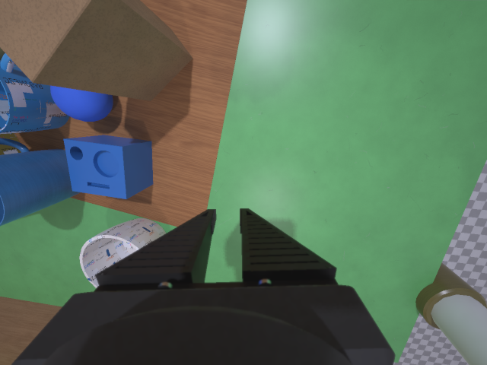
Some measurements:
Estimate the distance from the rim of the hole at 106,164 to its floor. around 6 mm
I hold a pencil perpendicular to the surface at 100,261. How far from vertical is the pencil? around 83 degrees
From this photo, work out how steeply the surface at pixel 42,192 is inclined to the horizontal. around 89 degrees
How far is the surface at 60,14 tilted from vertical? around 90 degrees
